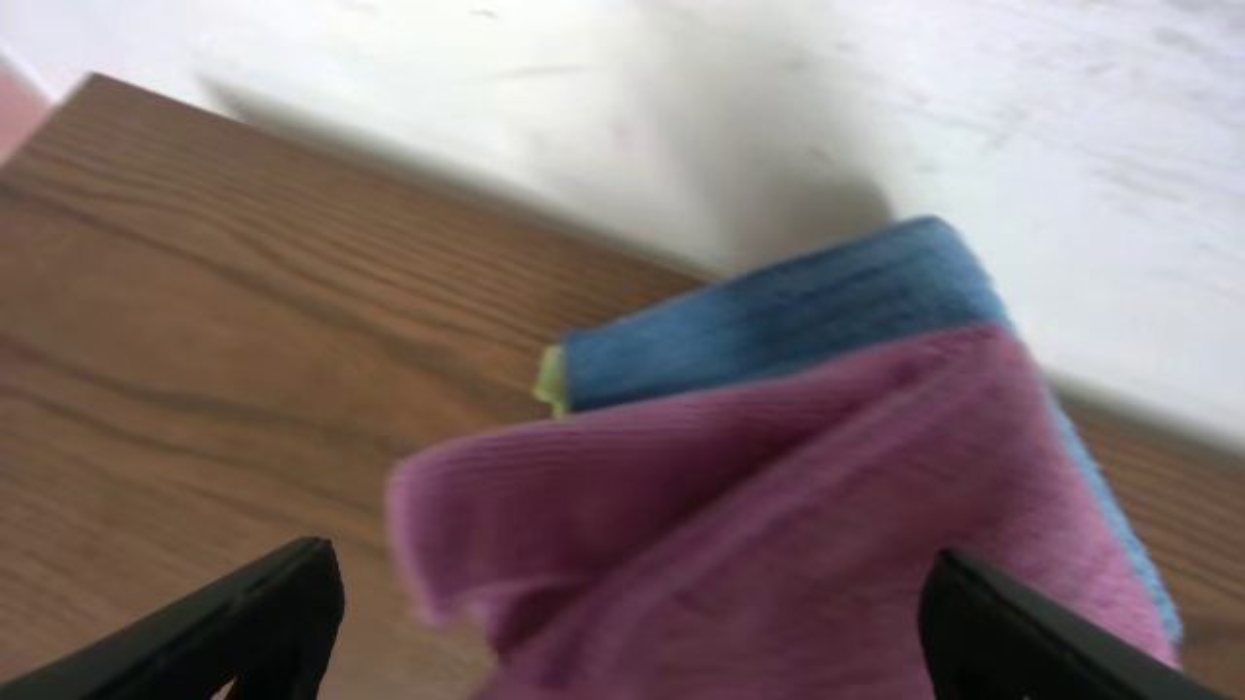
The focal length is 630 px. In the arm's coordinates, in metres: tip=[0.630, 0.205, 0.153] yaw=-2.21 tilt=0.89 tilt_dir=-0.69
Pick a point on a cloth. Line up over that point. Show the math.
Cloth: at (681, 543)
Going straight down, the gripper lands at: (611, 594)
Error right in the picture ~ 0.014 m
Error up in the picture ~ 0.011 m
Picture right, in the arm's axes = (cos(yaw), sin(yaw)) = (cos(-2.21), sin(-2.21)) = (-0.597, -0.803)
Picture up, in the arm's axes = (-sin(yaw), cos(yaw)) = (0.803, -0.597)
Move = error right * picture right + error up * picture up = 0.014 * (-0.597, -0.803) + 0.011 * (0.803, -0.597) = (0.000, -0.018) m
Target = tip + move = (0.630, 0.205) + (0.000, -0.018) = (0.630, 0.187) m
Length of the move = sqrt(0.000**2 + (-0.018)**2) = 0.018 m
Lined up before the move (within 0.02 m)? 0.018 < 0.02, so yes
